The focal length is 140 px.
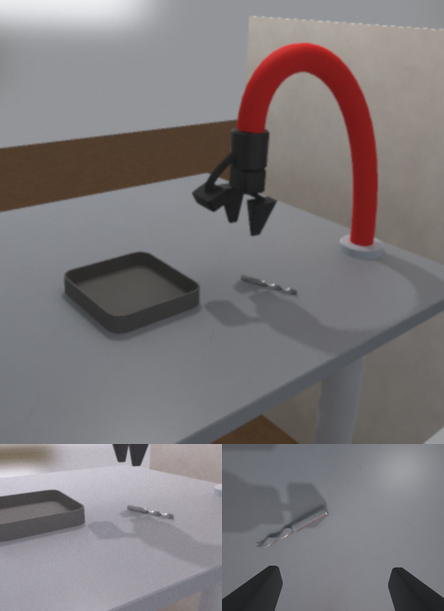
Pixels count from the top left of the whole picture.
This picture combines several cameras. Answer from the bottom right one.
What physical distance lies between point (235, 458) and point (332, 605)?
0.27m

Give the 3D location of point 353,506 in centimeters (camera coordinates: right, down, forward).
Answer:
(2.4, -2.6, 16.4)

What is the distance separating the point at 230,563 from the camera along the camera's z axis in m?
0.21

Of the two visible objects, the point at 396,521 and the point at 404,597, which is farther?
the point at 396,521

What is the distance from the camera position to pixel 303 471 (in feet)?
0.48

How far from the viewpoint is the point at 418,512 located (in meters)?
0.17

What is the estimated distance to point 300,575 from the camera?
0.734 ft

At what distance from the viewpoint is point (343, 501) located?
162mm

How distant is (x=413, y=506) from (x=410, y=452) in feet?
0.20

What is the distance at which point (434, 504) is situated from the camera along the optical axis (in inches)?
6.35

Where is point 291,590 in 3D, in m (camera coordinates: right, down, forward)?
(-0.074, 0.111, 0.242)

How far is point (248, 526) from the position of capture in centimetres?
18.2

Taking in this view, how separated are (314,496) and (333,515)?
3.3 centimetres

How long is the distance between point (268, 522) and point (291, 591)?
0.448 feet

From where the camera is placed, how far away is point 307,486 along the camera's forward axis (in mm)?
155

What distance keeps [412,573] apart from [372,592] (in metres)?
0.07

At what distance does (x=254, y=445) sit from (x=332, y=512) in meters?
0.11

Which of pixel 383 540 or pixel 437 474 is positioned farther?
pixel 383 540

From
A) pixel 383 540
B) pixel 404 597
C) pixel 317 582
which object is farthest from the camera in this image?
pixel 317 582

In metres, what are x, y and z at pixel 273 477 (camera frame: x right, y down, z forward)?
(-0.066, -0.055, 0.151)

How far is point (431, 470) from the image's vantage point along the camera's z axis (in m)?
0.14

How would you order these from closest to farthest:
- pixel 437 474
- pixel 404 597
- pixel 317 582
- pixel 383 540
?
pixel 404 597 < pixel 437 474 < pixel 383 540 < pixel 317 582

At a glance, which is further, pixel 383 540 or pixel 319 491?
pixel 383 540
